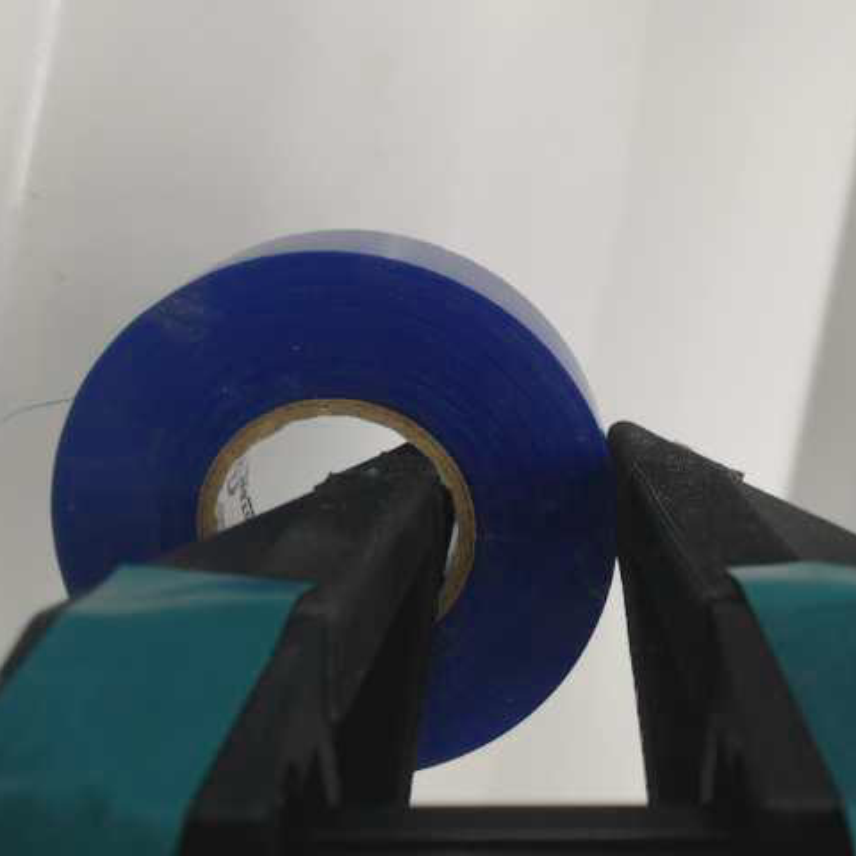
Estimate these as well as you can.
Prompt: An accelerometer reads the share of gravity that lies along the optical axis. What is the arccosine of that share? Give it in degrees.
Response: 6°

